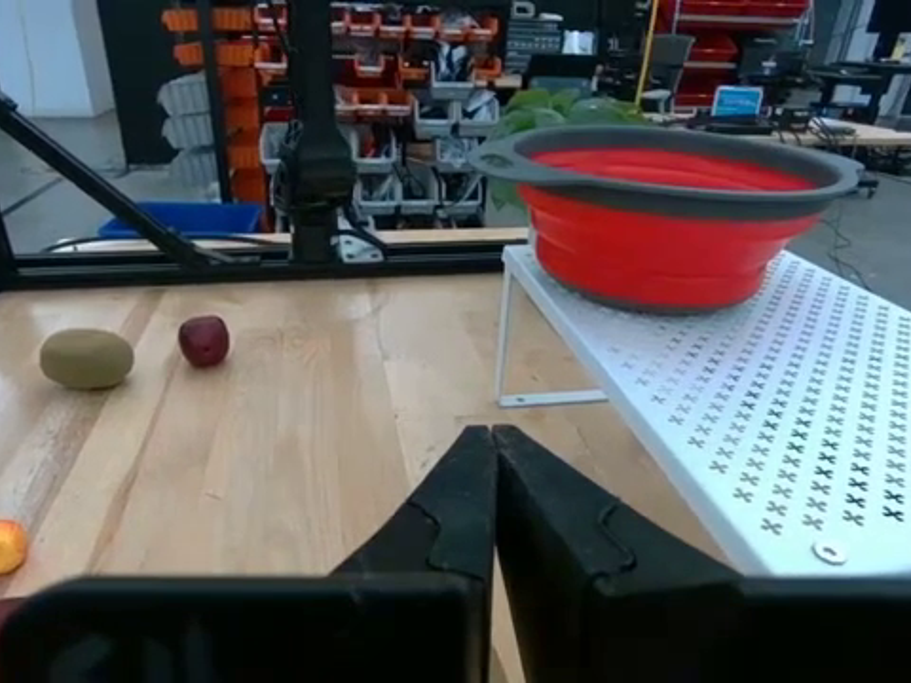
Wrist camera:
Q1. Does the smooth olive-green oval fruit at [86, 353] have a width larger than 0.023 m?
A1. yes

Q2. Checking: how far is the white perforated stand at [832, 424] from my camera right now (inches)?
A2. The white perforated stand at [832, 424] sits about 10.3 in away.

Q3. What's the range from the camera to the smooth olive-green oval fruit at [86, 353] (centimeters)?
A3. The camera is 50.1 cm from the smooth olive-green oval fruit at [86, 353].

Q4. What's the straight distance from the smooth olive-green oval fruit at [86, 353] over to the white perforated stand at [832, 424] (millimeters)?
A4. That's roughly 516 mm.

